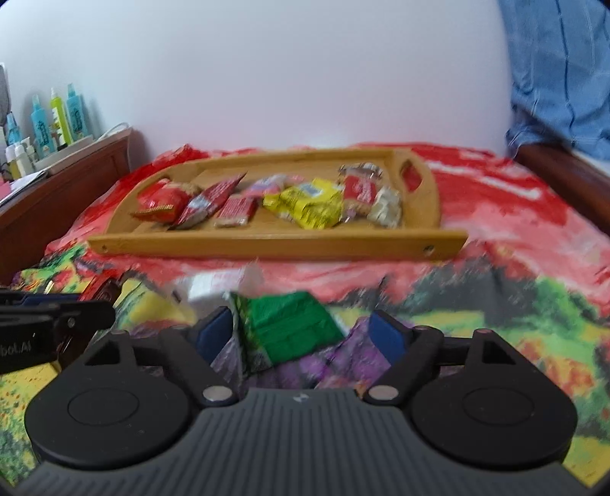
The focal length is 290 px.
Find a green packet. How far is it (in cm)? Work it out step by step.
Pixel: (290, 330)
Edges: (242, 334), (330, 313)
Size in the image = √((330 - 242)² + (334 - 313)²) = 90 px
Physical size ≈ 5.1 cm
Distance = focal length × physical size / size in the image = 290 × 5.1 / 90 = 16.4 cm
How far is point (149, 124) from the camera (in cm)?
64.2
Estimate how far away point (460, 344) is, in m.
0.078
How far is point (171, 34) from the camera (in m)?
0.500
